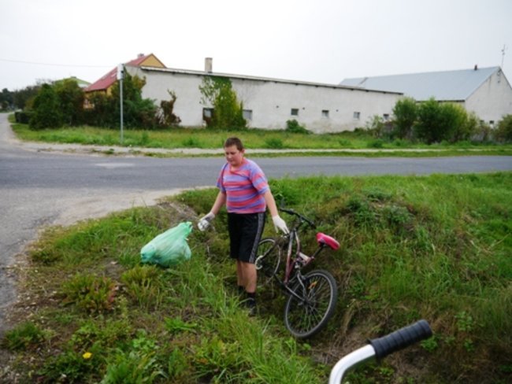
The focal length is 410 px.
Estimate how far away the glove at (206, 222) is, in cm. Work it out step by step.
Opposite edges: (213, 213), (198, 229)
Real size ~ 18.4 cm
Apparent size = sqrt((213 - 198)**2 + (229 - 213)**2) = 22 px
Distance from the camera = focal length * real size / apparent size = 410 * 18.4 / 22 = 342.9 cm
